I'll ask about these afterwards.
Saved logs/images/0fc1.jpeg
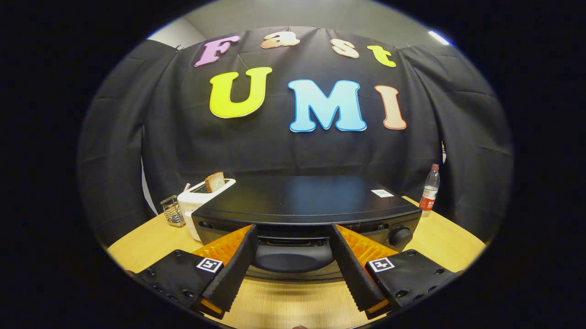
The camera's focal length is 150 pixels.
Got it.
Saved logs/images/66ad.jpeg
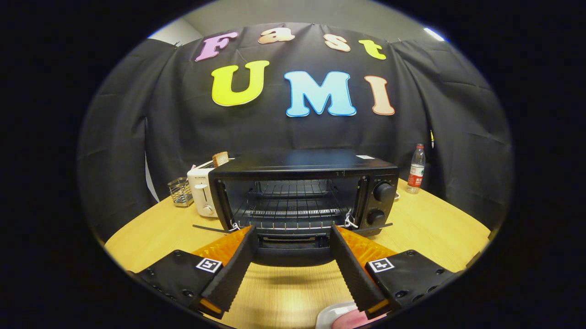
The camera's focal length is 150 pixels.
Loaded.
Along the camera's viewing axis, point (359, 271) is 6 centimeters out.
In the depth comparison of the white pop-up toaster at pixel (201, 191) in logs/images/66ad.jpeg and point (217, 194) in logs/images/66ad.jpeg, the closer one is point (217, 194) in logs/images/66ad.jpeg.
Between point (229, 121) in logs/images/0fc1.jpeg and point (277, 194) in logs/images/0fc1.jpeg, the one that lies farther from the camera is point (229, 121) in logs/images/0fc1.jpeg.
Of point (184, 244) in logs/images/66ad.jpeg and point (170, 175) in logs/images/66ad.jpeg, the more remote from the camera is point (170, 175) in logs/images/66ad.jpeg.
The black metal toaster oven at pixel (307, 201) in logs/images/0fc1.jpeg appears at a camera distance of 21 centimeters.
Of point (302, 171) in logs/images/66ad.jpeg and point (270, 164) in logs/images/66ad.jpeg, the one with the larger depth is point (270, 164) in logs/images/66ad.jpeg.
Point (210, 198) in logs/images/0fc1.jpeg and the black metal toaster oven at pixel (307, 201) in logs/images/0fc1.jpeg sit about 22 centimeters from each other.
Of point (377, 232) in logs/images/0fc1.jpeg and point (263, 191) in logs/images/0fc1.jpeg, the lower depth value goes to point (377, 232) in logs/images/0fc1.jpeg.
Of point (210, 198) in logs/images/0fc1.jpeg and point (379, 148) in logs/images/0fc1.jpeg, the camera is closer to point (210, 198) in logs/images/0fc1.jpeg.
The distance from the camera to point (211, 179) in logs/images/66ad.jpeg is 22 centimeters.
